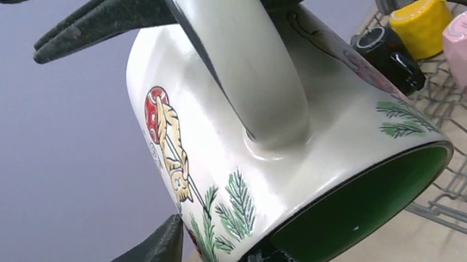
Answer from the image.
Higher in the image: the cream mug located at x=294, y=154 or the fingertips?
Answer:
the cream mug located at x=294, y=154
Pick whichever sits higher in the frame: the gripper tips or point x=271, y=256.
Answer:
the gripper tips
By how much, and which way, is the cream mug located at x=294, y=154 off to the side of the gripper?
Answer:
1.0 in right
